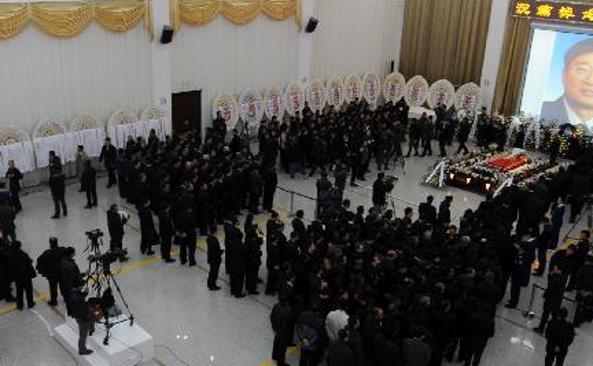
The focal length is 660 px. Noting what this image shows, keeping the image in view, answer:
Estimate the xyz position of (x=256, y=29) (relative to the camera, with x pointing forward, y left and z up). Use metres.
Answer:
(20.48, 1.31, 4.53)

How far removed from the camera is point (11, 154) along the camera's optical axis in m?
14.4

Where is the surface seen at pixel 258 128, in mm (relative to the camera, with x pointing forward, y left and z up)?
(19114, 1137, 1520)

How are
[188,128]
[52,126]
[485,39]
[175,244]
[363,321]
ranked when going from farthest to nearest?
[485,39] > [188,128] > [52,126] > [175,244] > [363,321]

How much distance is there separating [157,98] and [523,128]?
10.5m

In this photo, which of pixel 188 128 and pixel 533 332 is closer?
pixel 533 332

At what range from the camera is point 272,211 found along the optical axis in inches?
549

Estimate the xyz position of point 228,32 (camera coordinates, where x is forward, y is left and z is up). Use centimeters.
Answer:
(1968, 204, 431)

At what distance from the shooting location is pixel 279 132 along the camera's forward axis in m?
17.3

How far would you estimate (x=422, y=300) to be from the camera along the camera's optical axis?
865 centimetres

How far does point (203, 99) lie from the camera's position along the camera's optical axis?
64.0 ft

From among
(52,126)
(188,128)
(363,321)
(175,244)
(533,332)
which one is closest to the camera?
(363,321)

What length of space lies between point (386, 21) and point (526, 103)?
5763 millimetres

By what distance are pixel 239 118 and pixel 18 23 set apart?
725cm

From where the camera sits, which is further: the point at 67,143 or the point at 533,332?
the point at 67,143

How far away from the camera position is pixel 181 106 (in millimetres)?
18954

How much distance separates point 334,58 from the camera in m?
23.5

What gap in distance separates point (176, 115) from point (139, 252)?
290 inches

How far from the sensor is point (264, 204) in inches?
570

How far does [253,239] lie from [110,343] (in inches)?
118

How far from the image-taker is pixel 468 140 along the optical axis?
869 inches

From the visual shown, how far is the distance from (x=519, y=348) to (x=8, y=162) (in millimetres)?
10968
